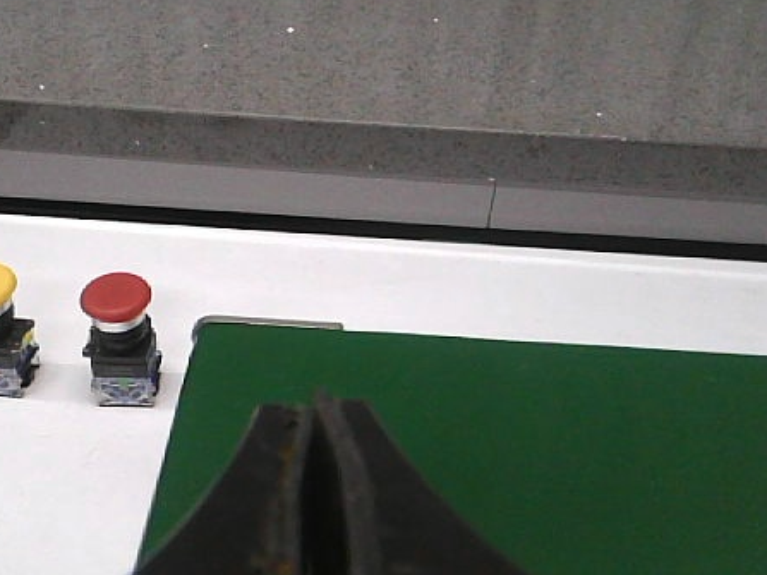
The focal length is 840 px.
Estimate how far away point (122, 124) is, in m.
0.600
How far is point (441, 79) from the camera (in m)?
0.635
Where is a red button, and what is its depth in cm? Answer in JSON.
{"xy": [117, 297], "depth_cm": 46.0}
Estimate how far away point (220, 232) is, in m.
0.640
